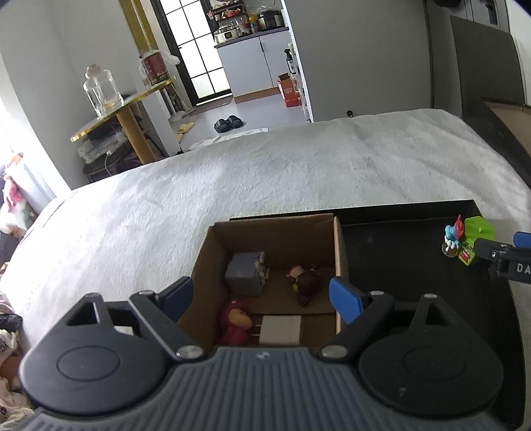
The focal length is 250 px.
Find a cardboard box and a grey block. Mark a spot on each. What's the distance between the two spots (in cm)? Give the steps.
Cardboard box: pixel (338, 262), depth ≈ 20.2 cm
Grey block: pixel (243, 273), depth ≈ 29.0 cm
Offset in the image plane ≈ 9.2 cm
Depth offset = 29.0 - 20.2 = 8.8 cm
Total distance = sqrt(offset in the image plane^2 + depth offset^2) = sqrt(9.2^2 + 8.8^2) = 12.7 cm
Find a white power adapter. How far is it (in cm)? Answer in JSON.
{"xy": [280, 333], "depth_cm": 24.9}
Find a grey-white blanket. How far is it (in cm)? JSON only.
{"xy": [232, 186], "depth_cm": 54.5}
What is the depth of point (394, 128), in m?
0.55
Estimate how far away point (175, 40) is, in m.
2.43
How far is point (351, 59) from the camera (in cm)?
122.0
